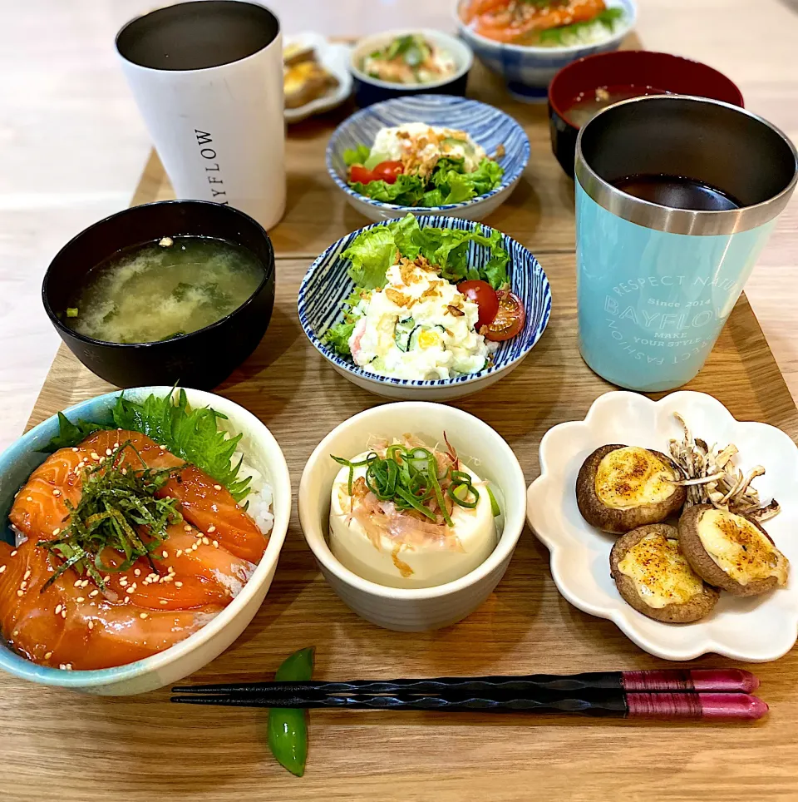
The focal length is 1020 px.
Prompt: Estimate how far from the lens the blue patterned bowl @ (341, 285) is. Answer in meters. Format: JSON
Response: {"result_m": 0.535}

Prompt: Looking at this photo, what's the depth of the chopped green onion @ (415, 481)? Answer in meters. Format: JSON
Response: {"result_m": 0.410}

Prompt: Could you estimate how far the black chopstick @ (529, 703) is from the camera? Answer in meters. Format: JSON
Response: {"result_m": 0.391}

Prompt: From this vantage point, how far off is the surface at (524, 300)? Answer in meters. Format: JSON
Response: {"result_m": 0.518}

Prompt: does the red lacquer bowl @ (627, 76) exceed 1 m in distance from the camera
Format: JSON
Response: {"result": false}

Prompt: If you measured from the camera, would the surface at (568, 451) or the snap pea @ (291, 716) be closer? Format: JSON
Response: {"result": "snap pea @ (291, 716)"}

